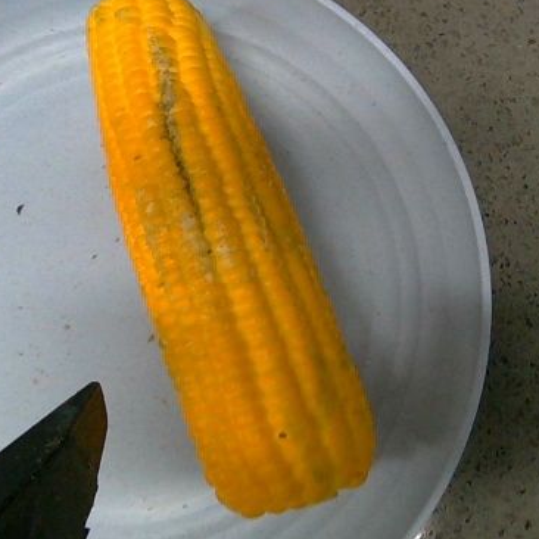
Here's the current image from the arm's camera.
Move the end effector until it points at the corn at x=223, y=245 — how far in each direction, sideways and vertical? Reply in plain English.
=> Shift 2.4 cm to the left and 0.2 cm up.
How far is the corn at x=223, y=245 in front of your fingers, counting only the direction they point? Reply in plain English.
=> Something like 5.3 cm.
